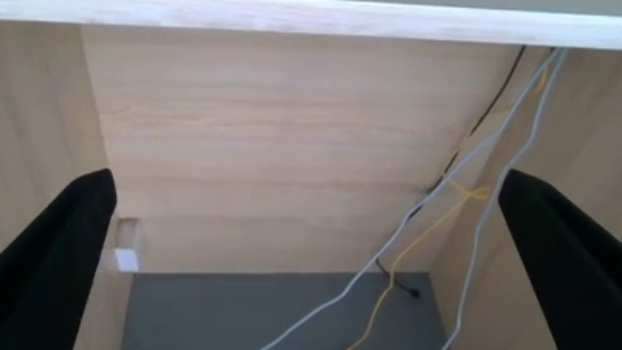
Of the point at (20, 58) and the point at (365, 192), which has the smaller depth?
The point at (20, 58)
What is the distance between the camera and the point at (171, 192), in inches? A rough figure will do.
39 in
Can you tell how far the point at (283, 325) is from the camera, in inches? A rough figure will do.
45 in
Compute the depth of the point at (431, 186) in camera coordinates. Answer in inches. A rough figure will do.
42 in
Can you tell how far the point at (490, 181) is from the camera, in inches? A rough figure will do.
40 in
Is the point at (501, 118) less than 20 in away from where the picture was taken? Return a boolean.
False
